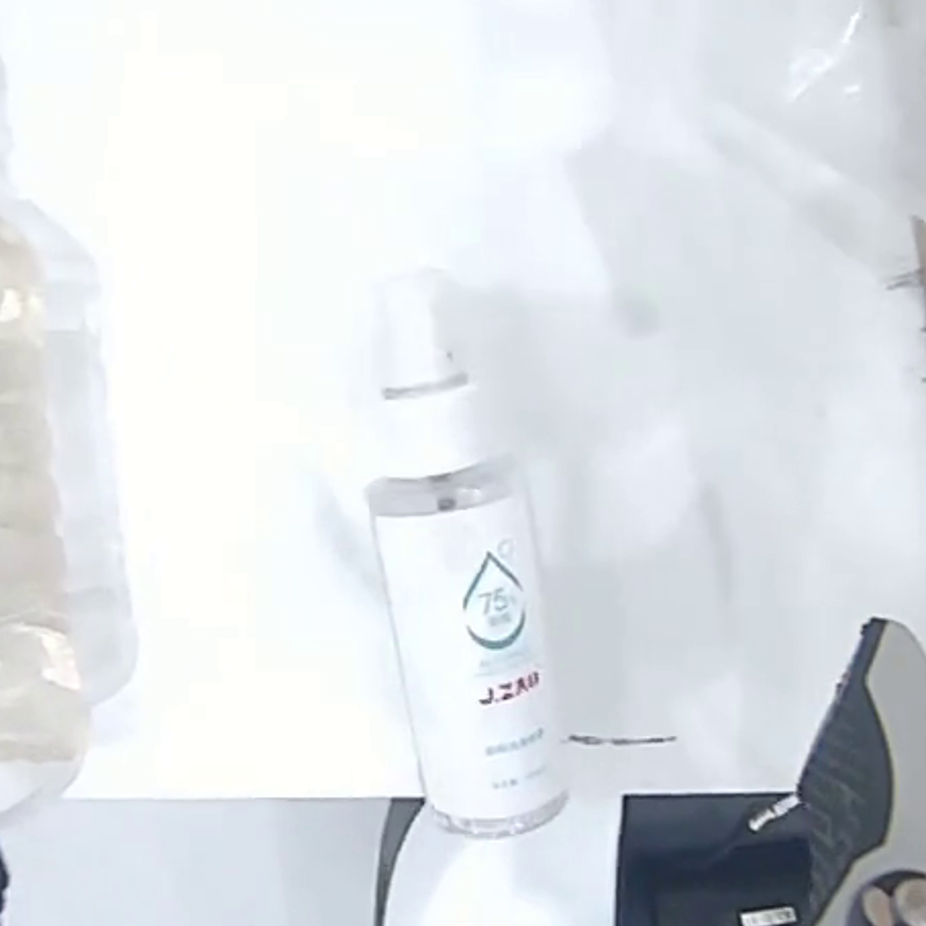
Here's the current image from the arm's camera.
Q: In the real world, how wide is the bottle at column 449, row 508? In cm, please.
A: Around 3.6 cm
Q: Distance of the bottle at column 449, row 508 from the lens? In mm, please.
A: Around 225 mm
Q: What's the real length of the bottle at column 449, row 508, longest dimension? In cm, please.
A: Around 14.0 cm
